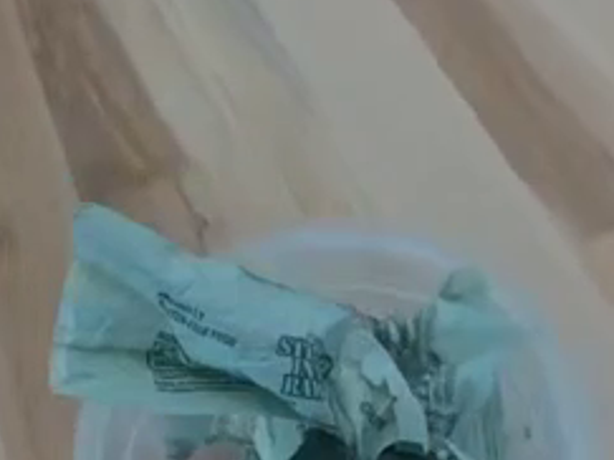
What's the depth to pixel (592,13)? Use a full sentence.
The depth of pixel (592,13) is 295 mm.
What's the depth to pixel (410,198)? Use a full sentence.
The depth of pixel (410,198) is 260 mm.
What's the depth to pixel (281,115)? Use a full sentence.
The depth of pixel (281,115) is 286 mm.
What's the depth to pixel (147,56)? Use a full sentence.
The depth of pixel (147,56) is 311 mm.
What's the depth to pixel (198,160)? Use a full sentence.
The depth of pixel (198,160) is 280 mm.
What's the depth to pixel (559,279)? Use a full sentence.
The depth of pixel (559,279) is 238 mm.
